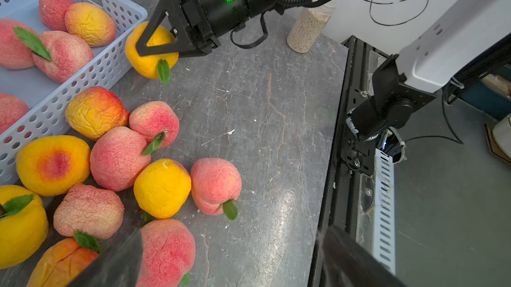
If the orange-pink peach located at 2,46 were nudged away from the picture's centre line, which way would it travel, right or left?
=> left
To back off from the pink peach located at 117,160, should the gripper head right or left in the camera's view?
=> right
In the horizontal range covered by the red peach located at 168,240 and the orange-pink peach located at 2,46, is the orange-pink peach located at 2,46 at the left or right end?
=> left
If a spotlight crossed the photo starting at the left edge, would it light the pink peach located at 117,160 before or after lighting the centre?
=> before
